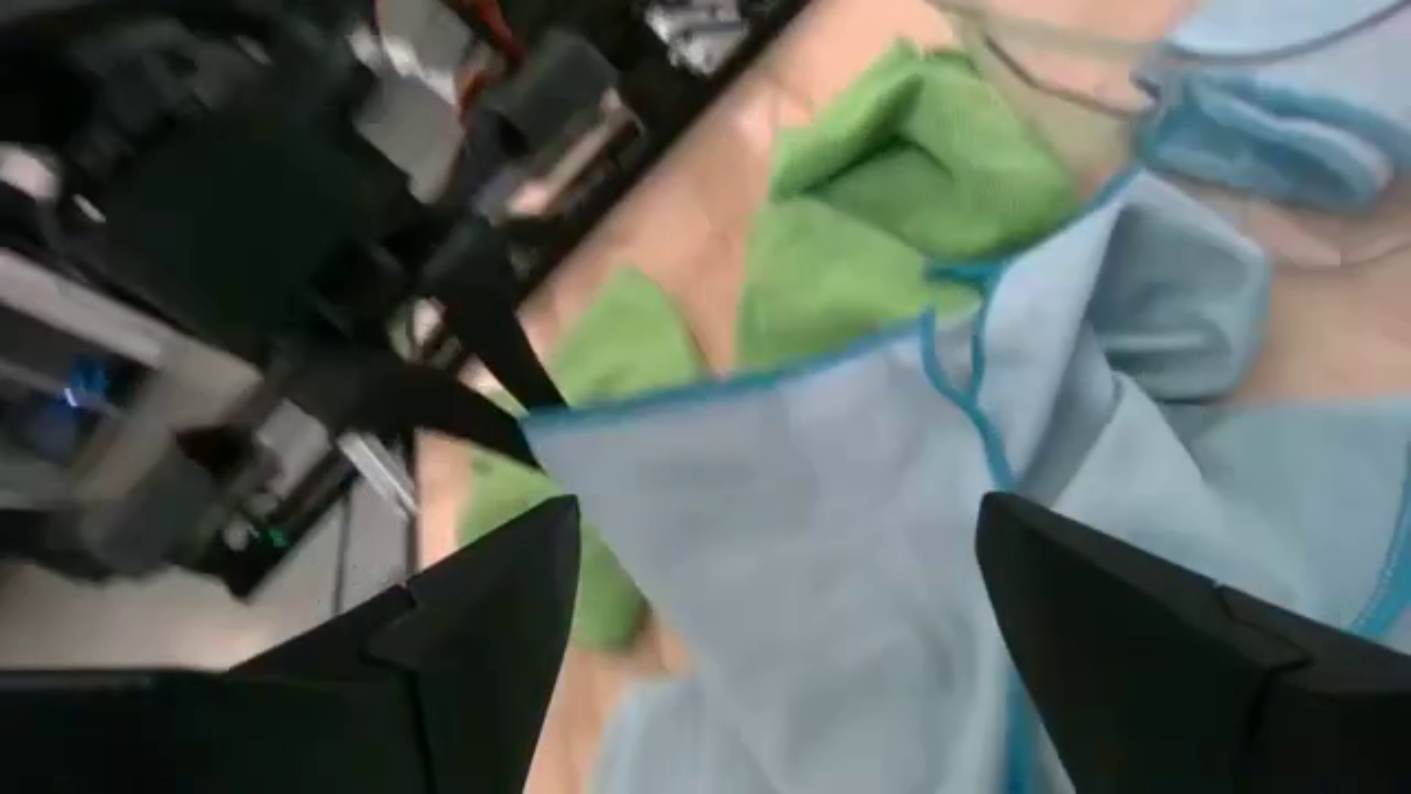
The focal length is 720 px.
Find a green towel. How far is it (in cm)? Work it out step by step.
Position in the image: (918, 184)
Opposite edges: (737, 347), (1004, 106)
Size in pixels = sqrt((1004 - 737)^2 + (347 - 106)^2) = 360 px
Real size ≈ 16.4 cm
Depth = focal length * real size / size in pixels = 720 * 16.4 / 360 = 32.8 cm
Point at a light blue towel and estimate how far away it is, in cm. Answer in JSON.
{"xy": [1275, 120], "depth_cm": 24.2}
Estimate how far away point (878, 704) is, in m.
0.23
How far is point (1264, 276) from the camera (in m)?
0.21
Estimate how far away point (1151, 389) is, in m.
0.23
